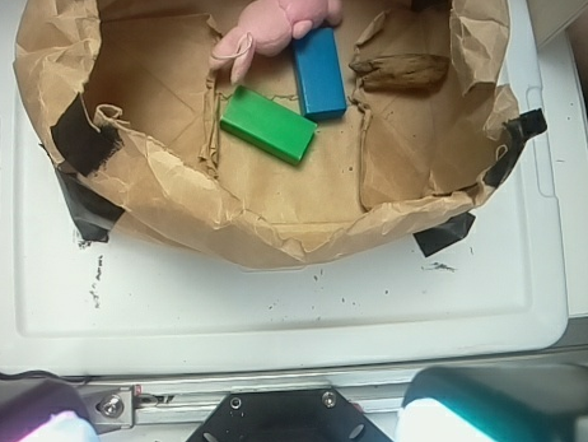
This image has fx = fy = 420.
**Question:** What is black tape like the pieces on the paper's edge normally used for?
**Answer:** It is normally used for sticking things together or holding them in place.

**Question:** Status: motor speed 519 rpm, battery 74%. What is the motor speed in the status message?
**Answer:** 519 rpm

**Question:** I'm wondering how far the brown rough-edged wood chip @ (401,71) is from the crumpled brown paper bag @ (228,221). Measure in inches.
**Answer:** 7.7 inches.

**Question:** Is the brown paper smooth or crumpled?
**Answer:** crumpled

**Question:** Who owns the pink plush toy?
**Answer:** I can't tell from the photo who owns the pink plush toy.

